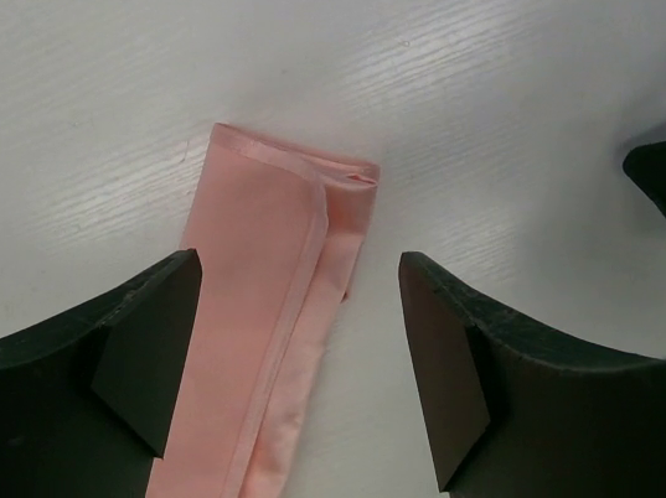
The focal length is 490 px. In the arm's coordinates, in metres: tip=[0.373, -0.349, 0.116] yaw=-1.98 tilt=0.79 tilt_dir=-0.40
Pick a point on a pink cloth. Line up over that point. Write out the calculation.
Pink cloth: pixel (282, 209)
Going straight down, the gripper lands at: (306, 219)
Error right in the picture: about -0.013 m
Error up in the picture: about 0.005 m
Picture right, in the arm's axes = (cos(yaw), sin(yaw)) = (cos(-1.98), sin(-1.98)) = (-0.398, -0.917)
Picture up, in the arm's axes = (-sin(yaw), cos(yaw)) = (0.917, -0.398)
Move = error right * picture right + error up * picture up = -0.013 * (-0.398, -0.917) + 0.005 * (0.917, -0.398) = (0.010, 0.010) m
Goal = tip + move = (0.373, -0.349) + (0.010, 0.010) = (0.383, -0.339) m
Distance to move = sqrt(0.010^2 + 0.010^2) = 0.014 m
Lined up before the move (within 0.02 m)? 0.014 < 0.02, so yes
